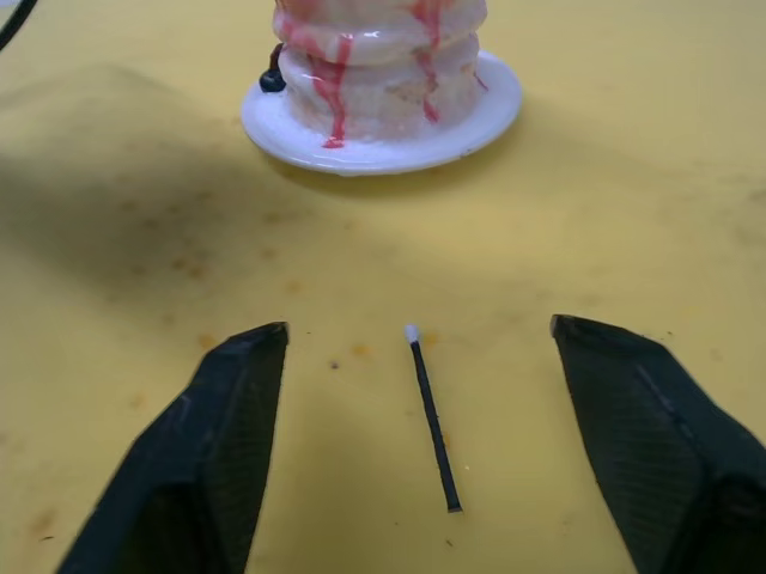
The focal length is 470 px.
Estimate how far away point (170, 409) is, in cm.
6.8
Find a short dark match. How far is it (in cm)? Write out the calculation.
Position in the image: (433, 417)
Edges: (410, 324), (456, 512)
Size in the image = sqrt((456 - 410)^2 + (512 - 324)^2) = 194 px
Physical size: about 5.0 cm
Distance = focal length * physical size / size in the image = 470 * 5.0 / 194 = 12.1 cm
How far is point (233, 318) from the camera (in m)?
0.138
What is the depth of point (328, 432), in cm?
11.2
